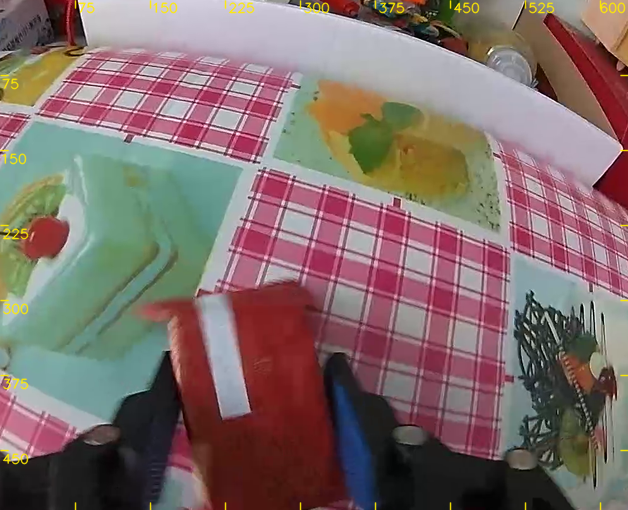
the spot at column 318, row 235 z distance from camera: 15.5 cm
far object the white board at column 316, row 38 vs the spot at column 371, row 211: the white board at column 316, row 38
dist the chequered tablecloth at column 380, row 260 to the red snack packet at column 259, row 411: 8.2 cm
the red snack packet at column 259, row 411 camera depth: 9.7 cm
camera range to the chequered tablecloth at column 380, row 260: 15.6 cm
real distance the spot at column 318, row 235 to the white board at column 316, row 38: 13.2 cm
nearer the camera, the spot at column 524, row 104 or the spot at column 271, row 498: the spot at column 271, row 498
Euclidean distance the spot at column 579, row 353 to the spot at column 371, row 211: 12.9 cm
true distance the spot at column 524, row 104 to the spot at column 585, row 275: 11.1 cm
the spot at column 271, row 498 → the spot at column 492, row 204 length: 16.5 cm
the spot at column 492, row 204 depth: 18.3 cm
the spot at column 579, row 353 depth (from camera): 15.8 cm
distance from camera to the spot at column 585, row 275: 17.8 cm
